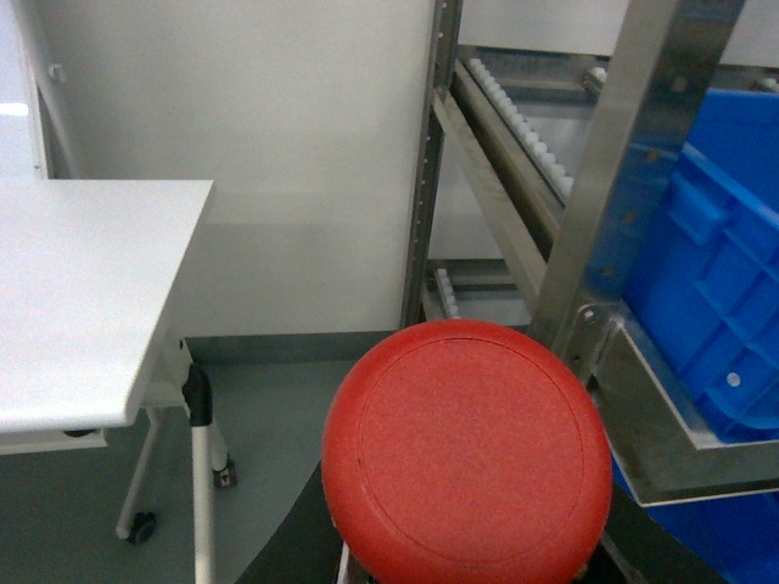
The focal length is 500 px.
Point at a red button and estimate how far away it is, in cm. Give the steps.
Location: (469, 456)
Edge pixels: (323, 451), (609, 451)
Size in pixels = 609 - 323 = 286 px
True size ≈ 3.8 cm
Distance from the camera = focal length * true size / size in pixels = 500 * 3.8 / 286 = 6.6 cm
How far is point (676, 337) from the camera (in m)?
0.428
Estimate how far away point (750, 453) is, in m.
0.387
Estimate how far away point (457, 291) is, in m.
1.318
